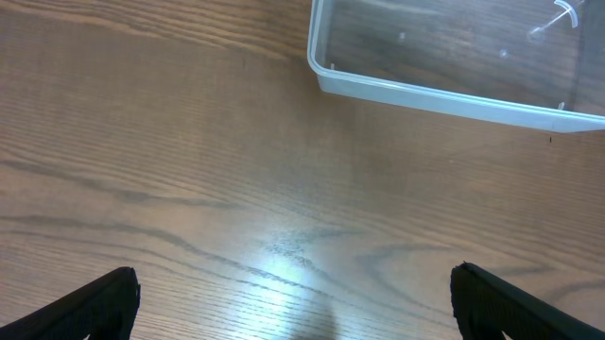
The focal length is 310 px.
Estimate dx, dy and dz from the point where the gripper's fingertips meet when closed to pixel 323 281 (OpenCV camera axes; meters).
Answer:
(0.024, 0.096, 0.263)

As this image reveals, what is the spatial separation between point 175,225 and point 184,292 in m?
0.08

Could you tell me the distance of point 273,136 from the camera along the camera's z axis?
14.39 inches

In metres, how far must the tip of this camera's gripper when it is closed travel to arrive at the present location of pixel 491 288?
0.05

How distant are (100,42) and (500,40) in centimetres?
48.6

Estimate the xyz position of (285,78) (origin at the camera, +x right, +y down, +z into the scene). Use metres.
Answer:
(-0.023, -0.110, 0.368)

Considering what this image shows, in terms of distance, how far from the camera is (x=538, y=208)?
0.35 metres

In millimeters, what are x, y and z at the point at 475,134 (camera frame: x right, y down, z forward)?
(202, -43, 359)

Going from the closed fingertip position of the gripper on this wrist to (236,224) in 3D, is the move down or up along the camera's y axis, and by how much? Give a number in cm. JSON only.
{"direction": "down", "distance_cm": 3.0}

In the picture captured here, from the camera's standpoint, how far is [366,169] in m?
0.36

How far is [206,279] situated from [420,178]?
278 mm

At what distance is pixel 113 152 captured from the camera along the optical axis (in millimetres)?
371

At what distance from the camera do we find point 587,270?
0.35 metres

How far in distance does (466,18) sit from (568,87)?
0.14 meters

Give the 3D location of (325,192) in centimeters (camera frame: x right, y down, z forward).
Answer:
(2.5, 2.5, 36.2)

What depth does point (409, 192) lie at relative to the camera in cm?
35.9

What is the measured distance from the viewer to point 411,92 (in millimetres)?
270

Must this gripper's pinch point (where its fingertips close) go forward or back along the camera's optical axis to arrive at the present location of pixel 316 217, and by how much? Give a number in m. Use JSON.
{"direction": "forward", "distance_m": 0.266}

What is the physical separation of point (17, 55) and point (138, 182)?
223 millimetres

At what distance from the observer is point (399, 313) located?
0.36 m

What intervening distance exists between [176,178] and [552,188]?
444mm

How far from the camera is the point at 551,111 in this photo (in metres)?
0.26

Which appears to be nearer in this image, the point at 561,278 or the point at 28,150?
the point at 561,278
